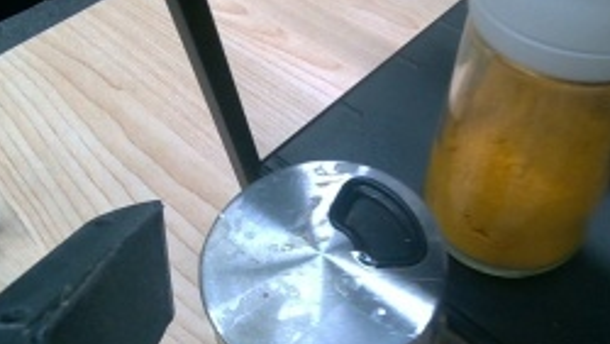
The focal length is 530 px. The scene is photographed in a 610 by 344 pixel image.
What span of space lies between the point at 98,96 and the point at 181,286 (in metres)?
0.144

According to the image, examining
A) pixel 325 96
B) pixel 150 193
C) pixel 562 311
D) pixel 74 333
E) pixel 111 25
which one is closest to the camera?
pixel 74 333

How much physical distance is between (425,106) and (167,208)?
145 millimetres

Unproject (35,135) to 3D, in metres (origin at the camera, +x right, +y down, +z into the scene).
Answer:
(-0.149, -0.020, 0.309)

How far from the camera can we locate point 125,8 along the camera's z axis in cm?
37.8

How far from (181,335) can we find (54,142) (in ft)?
0.473

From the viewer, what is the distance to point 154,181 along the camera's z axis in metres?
0.278

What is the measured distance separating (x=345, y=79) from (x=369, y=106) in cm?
3.2

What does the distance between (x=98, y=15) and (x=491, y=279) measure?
309 millimetres

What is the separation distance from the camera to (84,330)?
0.067 metres

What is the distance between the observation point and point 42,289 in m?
0.066

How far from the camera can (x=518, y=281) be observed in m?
0.212

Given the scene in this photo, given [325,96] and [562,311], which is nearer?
[562,311]

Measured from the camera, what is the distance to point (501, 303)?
0.674 ft

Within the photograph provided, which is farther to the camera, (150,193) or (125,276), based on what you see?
(150,193)

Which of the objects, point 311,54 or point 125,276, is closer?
point 125,276

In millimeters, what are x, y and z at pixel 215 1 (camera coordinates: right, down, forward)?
(-60, -117, 373)

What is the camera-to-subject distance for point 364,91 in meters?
0.295

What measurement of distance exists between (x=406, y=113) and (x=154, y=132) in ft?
0.451

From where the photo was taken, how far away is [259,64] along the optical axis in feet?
1.070

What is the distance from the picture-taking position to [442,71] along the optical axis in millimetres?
302

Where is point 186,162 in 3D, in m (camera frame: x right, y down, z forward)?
(-0.061, -0.005, 0.283)

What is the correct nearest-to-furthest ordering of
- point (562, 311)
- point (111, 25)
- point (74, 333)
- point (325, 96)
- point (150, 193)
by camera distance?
point (74, 333) < point (562, 311) < point (150, 193) < point (325, 96) < point (111, 25)
